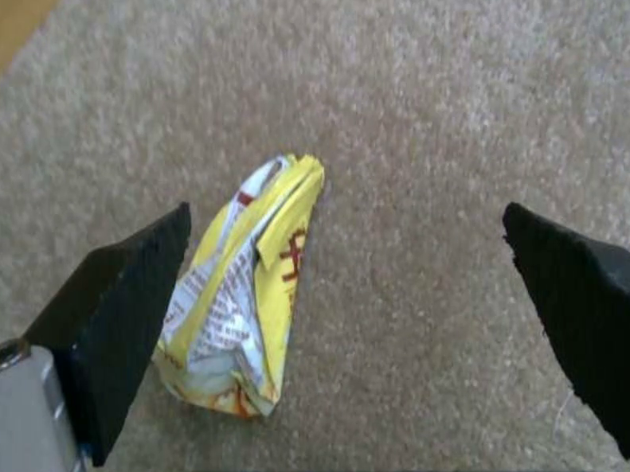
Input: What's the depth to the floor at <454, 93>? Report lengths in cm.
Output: Roughly 21.3 cm.
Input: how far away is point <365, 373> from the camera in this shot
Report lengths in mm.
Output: Roughly 181 mm.
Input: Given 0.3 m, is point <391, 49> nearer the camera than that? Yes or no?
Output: Yes.
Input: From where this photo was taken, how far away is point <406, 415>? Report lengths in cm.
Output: Roughly 17.4 cm.
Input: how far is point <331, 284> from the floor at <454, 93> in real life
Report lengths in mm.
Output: Roughly 106 mm.
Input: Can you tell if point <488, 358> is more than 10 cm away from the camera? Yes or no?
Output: Yes.
